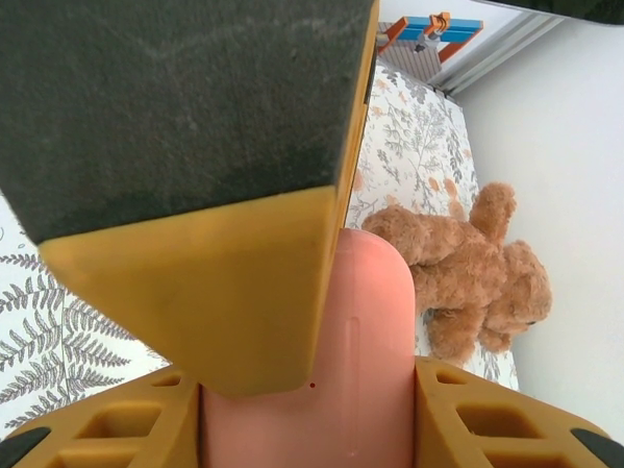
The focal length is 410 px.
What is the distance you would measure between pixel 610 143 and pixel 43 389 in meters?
0.689

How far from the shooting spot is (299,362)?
0.066m

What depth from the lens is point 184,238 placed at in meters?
0.047

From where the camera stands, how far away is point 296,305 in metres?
0.056

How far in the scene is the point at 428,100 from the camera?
0.674 metres

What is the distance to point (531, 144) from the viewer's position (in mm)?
653

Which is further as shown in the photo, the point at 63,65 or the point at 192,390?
the point at 192,390

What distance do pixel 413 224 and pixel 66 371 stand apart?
0.970ft

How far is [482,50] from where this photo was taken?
0.708 meters

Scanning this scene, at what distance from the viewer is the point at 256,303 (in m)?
0.054

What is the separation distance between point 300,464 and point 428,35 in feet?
2.436

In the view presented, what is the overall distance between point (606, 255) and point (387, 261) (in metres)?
0.579

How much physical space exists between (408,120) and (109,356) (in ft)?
1.678

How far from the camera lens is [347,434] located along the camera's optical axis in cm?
7.8

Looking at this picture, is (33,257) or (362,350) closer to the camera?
(362,350)

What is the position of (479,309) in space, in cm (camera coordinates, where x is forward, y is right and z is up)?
(47.4, 19.3, -8.6)

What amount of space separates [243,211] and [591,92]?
71.6 centimetres

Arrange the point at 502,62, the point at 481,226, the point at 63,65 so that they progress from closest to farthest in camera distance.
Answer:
the point at 63,65, the point at 481,226, the point at 502,62

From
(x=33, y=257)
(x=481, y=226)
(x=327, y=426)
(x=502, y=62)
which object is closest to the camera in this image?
(x=327, y=426)

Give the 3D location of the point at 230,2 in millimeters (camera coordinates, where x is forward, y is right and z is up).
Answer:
(40, -8, 23)

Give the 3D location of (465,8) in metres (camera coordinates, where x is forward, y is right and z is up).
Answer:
(0.642, 0.241, 0.354)

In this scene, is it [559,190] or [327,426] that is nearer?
[327,426]

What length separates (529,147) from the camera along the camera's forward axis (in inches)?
25.80
